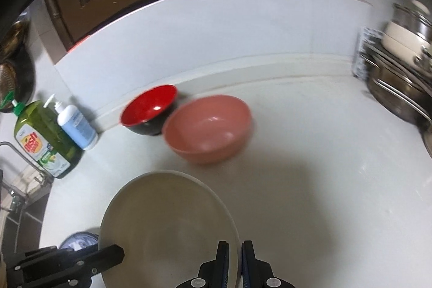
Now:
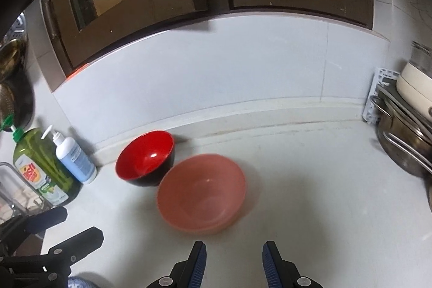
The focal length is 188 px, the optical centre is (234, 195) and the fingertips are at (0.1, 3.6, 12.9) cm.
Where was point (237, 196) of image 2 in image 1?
[243, 126]
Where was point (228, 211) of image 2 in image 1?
[234, 139]
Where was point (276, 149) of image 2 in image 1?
[274, 96]
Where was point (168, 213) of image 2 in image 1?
[175, 144]
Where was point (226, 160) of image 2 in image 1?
[231, 99]
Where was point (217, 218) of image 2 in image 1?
[223, 145]
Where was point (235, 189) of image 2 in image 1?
[240, 122]
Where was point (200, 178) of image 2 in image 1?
[204, 116]
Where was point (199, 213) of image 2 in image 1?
[205, 146]
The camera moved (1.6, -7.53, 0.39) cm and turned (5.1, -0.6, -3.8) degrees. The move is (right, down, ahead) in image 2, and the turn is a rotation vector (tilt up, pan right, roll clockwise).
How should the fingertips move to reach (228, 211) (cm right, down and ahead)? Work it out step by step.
Same point in image 1: (234, 139)
Lens distortion: small
Corrected for the turn = (234, 139) rotated by (-5.1, 0.6, 3.8) degrees = (239, 157)
Shift in y = 157 - 211 = -54 px
Pixels from centre = 157 - 195 = -38 px
Depth = (focal length · move down - pixels from centre · move ahead) / shift = (188 · (-7.53) - (-38) · 0.39) / (-54) = (-1415.64 - (-14.82)) / (-54) = -1400.82 / (-54) = 25.9 cm
Right of the camera = (x - centre x) · depth / focal length = (228 - 234) · 25.9 / 188 = -0.8 cm
Down from the camera = (y - centre y) · depth / focal length = (211 - 195) · 25.9 / 188 = 2.2 cm
Offset = (right, down, depth) - fingertips = (-0.8, 2.2, 25.9) - (0.1, 3.6, 12.9) = (-0.9, -1.4, 13.0) cm
If I closed now, would that point be between the fingertips? no
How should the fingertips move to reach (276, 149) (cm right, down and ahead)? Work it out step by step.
Same point in image 1: (274, 96)
Lens distortion: too large to triangulate
Depth ≈ 34.5 cm
Right of the camera ≈ 8.0 cm
Down from the camera ≈ -8.8 cm
Offset = (right, down, depth) - fingertips = (8.0, -8.8, 34.5) - (0.1, 3.6, 12.9) = (7.9, -12.4, 21.6) cm
If I closed now, would that point be between the fingertips? no
